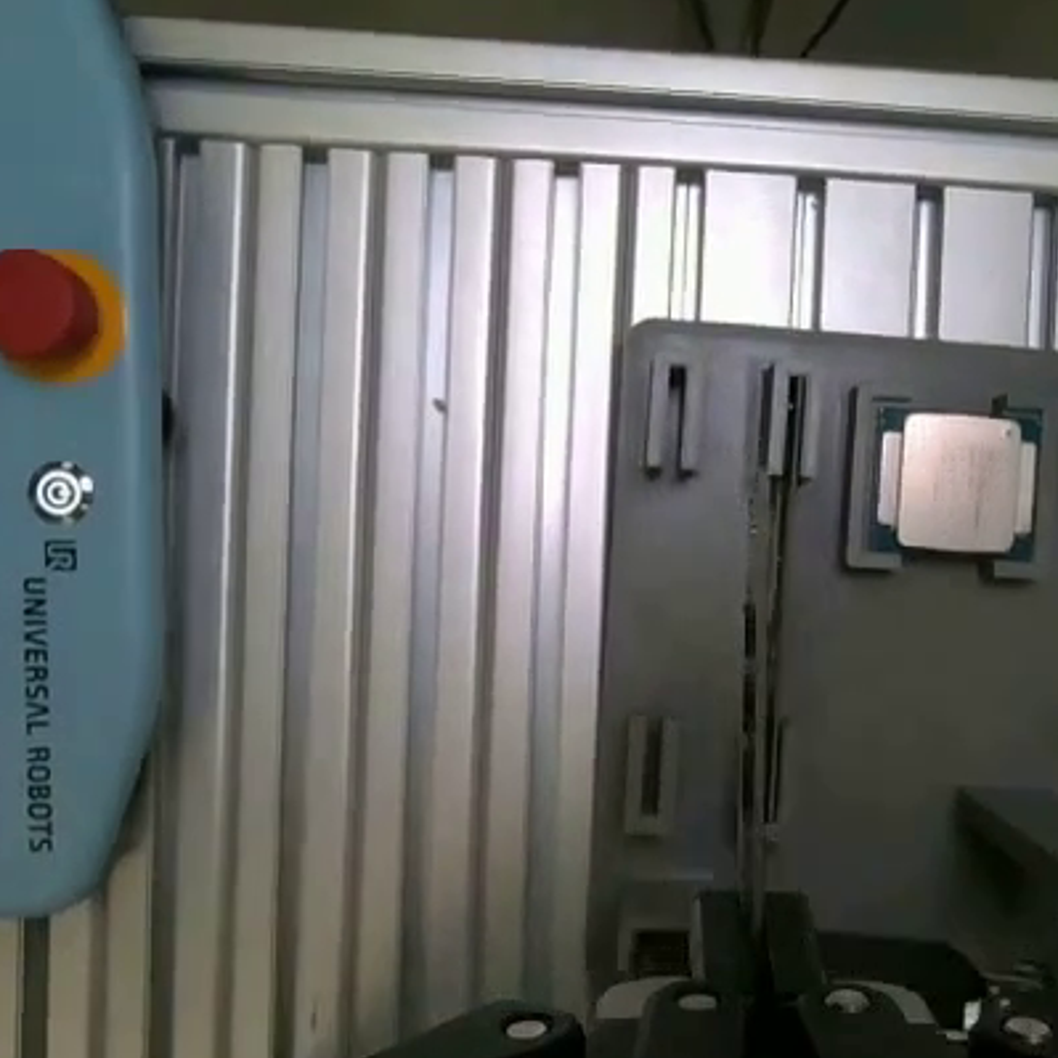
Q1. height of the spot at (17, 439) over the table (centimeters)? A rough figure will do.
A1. 4 centimetres

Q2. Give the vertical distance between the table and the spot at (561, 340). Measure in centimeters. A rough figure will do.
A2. 0 centimetres

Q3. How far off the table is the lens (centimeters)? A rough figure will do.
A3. 34 centimetres

